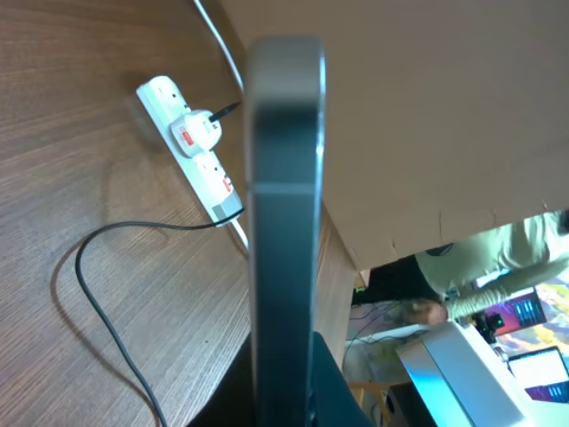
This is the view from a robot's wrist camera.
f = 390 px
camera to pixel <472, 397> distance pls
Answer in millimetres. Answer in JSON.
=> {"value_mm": 112}
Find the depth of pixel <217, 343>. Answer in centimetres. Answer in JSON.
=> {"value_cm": 44.7}
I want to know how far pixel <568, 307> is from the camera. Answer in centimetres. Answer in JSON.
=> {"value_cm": 244.6}
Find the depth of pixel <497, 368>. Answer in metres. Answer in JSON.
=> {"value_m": 0.119}
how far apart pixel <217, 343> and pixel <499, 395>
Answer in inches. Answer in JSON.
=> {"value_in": 14.9}
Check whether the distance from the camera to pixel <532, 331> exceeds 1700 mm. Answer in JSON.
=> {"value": true}
